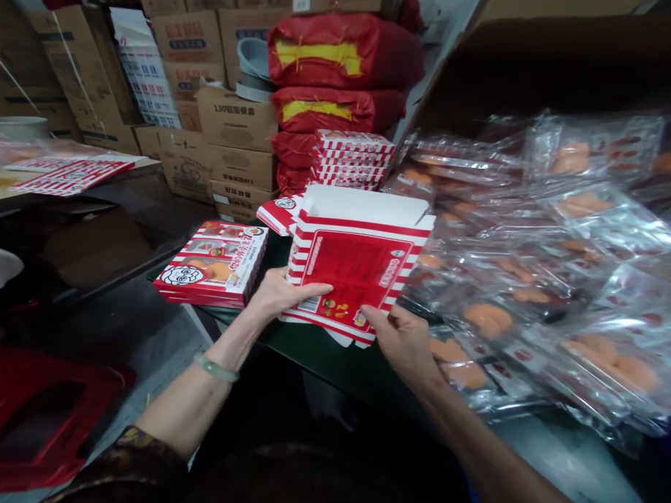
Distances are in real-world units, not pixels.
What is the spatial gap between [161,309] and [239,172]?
46.28 inches

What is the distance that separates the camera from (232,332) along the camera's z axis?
0.826 ft

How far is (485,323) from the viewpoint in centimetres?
41.3

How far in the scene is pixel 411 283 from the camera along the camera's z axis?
1.571 ft

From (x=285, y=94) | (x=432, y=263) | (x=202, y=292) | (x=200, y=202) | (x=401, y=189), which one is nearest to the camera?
(x=202, y=292)

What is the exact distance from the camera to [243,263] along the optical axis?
0.34 meters

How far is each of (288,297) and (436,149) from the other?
0.61 meters

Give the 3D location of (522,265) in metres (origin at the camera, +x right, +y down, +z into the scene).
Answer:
(0.351, 0.037, 0.519)

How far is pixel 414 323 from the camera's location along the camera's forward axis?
278mm

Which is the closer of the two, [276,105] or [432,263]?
[432,263]

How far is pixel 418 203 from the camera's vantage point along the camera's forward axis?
25.1 cm

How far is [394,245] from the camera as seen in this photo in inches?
10.02

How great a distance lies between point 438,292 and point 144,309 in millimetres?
1332

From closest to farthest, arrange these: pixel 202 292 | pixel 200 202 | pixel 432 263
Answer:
pixel 202 292, pixel 432 263, pixel 200 202

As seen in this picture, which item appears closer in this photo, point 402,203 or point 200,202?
point 402,203

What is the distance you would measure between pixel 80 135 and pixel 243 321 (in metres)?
2.71

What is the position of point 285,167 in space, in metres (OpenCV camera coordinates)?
(-0.298, -0.656, 1.294)

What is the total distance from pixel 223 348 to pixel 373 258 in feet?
0.72

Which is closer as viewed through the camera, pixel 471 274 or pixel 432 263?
pixel 471 274

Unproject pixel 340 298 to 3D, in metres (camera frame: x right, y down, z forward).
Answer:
(0.004, 0.080, 0.297)

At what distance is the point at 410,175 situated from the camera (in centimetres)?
69.0

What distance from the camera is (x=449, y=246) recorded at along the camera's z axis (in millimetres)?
548

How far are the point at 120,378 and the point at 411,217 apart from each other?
1133 mm
